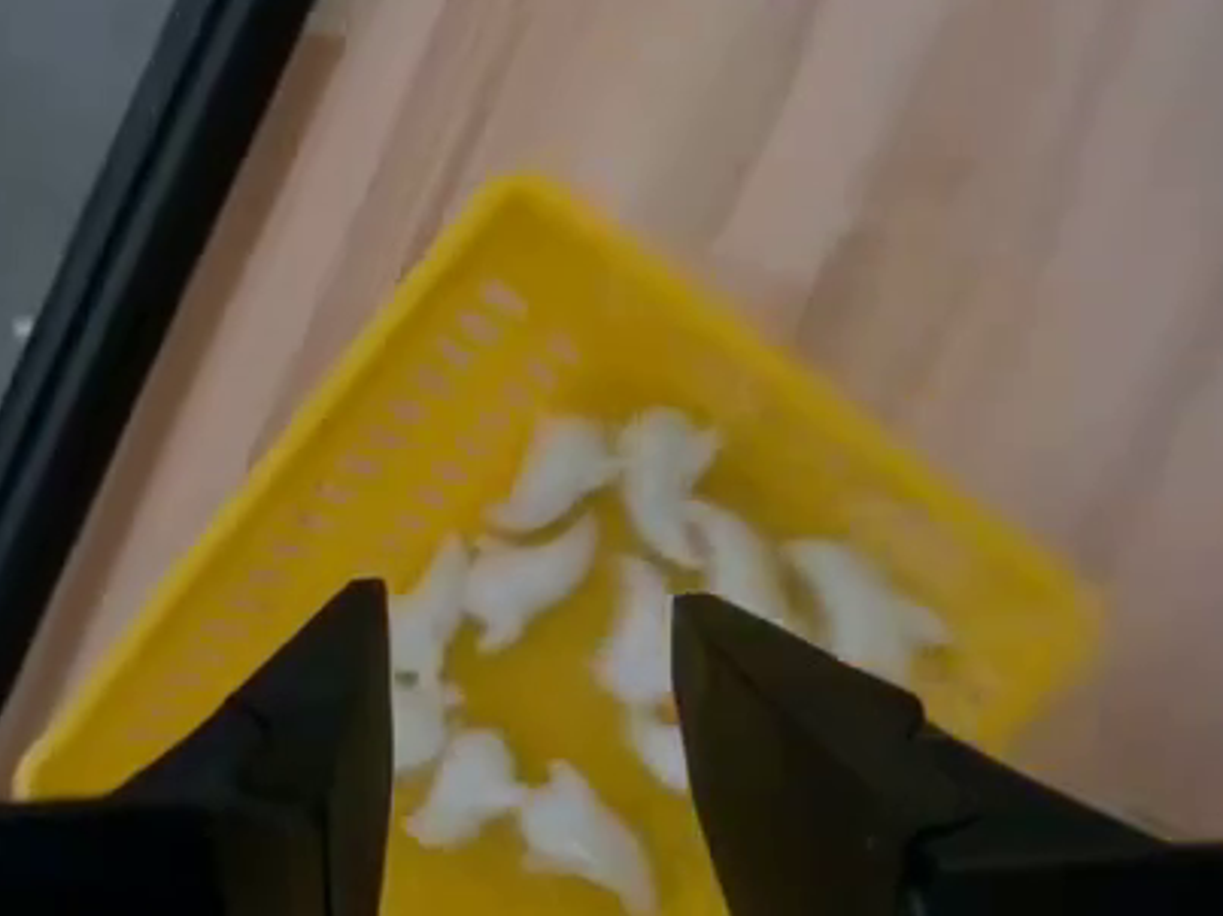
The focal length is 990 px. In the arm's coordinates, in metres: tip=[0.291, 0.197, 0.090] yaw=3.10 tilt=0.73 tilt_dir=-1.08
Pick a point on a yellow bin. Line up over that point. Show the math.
Yellow bin: at (541, 319)
Spot straight below the gripper: (748, 682)
Offset right in the image ≈ -0.029 m
Offset up in the image ≈ 0.068 m
Image right, in the arm's axes = (cos(yaw), sin(yaw)) = (cos(3.10), sin(3.10)) = (-0.999, 0.042)
Image up, in the arm's axes = (-sin(yaw), cos(yaw)) = (-0.042, -0.999)
Move = offset right × image right + offset up × image up = -0.029 × (-0.999, 0.042) + 0.068 × (-0.042, -0.999) = (0.026, -0.069) m
Goal = tip + move = (0.291, 0.197) + (0.026, -0.069) = (0.317, 0.128) m
Distance to move = √(0.026² + (-0.069)²) = 0.074 m
Lined up before the move (within 0.02 m)? 0.074 ≥ 0.02, so no
